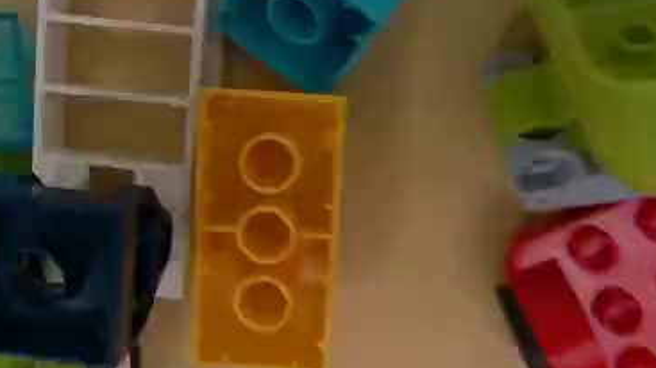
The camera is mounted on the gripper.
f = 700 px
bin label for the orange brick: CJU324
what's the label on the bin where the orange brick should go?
the orange brick should go in the bin labelled CJU324.
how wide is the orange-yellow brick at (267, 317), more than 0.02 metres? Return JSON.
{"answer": true}
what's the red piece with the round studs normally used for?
it looks like a toy building piece, used for snapping together with others to make things.
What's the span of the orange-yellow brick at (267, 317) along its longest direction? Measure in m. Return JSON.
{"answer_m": 0.063}
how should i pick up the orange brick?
grip it gently across its two long sides, keeping clear of the pieces right next to it.
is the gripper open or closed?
can't tell, no fingers clearly visible
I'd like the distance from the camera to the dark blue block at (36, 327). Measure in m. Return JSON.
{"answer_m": 0.140}
